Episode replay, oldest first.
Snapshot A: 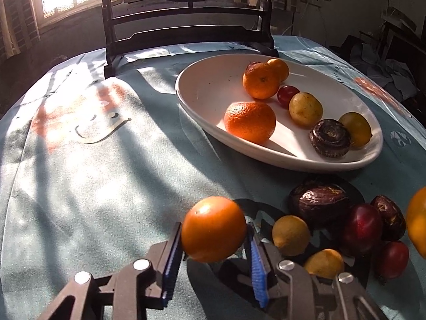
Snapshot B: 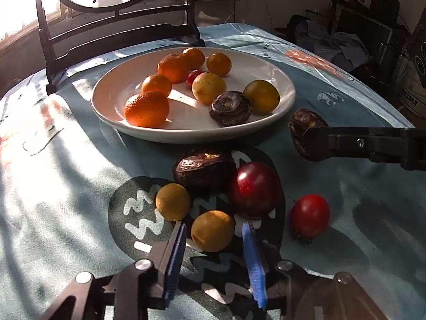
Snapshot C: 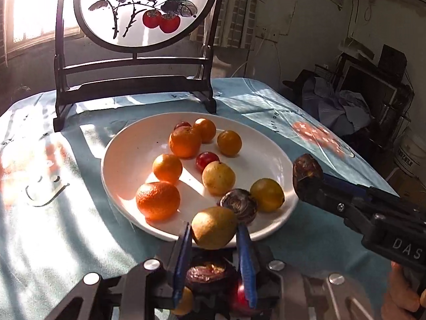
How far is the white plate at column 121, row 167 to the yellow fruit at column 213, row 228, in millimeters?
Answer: 178 mm.
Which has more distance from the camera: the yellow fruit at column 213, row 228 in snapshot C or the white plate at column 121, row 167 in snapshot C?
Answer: The white plate.
